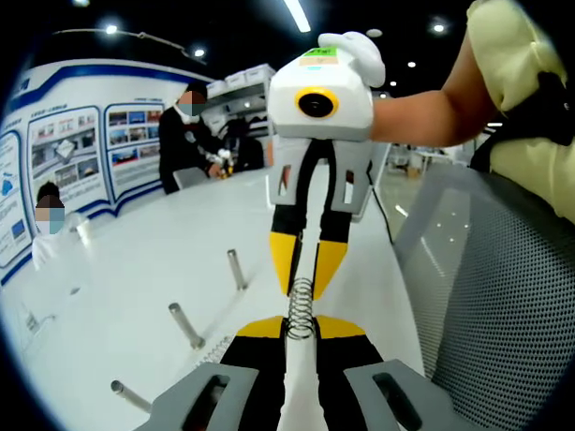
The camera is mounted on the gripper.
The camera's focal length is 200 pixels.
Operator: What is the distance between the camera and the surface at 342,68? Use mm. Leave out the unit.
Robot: 91
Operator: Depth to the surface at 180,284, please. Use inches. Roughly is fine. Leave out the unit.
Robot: 10
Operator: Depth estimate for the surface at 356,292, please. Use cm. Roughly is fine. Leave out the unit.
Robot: 22
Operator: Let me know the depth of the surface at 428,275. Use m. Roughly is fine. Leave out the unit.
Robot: 0.21
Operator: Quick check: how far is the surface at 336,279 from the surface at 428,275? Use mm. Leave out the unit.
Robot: 132
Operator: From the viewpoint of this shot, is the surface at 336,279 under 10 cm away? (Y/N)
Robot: N.
